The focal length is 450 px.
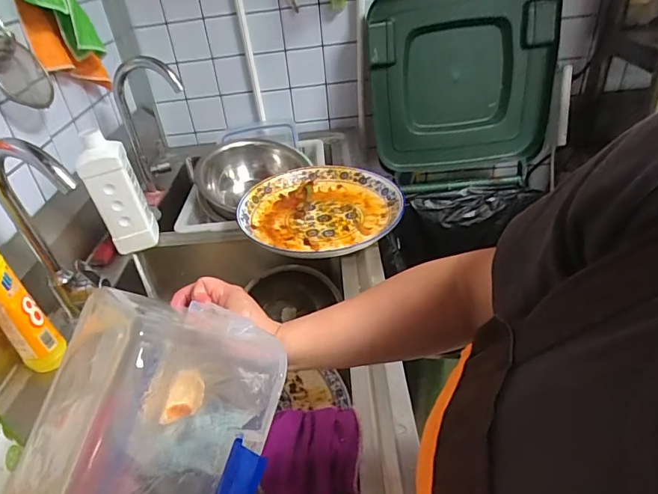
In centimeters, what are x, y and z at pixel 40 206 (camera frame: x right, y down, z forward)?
(-54.5, -7.6, 81.8)

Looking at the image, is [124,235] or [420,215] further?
[420,215]

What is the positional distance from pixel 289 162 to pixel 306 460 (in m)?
0.72

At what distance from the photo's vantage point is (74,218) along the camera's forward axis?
33.81 inches

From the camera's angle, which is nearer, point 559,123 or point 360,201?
point 360,201

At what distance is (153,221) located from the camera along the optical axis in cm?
87.5

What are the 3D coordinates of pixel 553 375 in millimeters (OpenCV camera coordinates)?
(111, 64, 236)

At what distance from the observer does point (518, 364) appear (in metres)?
0.26

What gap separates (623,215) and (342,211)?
65.1 cm

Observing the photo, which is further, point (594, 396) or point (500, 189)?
point (500, 189)

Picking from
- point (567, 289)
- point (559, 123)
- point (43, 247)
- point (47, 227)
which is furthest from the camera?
point (559, 123)

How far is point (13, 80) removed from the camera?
76.0 cm

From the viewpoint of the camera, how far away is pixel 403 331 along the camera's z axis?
43.1cm

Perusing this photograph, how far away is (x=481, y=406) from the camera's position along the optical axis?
0.26 metres

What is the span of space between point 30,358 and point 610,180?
0.69 metres

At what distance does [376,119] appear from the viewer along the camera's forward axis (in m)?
1.13

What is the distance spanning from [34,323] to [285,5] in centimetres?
93.4

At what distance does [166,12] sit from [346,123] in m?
0.57

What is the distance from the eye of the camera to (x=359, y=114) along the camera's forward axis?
123.5 cm

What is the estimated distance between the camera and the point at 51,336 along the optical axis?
0.61 meters

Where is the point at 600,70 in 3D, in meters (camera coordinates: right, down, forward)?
(0.653, -0.427, 1.161)

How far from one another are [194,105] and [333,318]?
1.10 meters

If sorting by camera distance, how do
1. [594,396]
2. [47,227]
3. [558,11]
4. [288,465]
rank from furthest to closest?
1. [558,11]
2. [47,227]
3. [288,465]
4. [594,396]
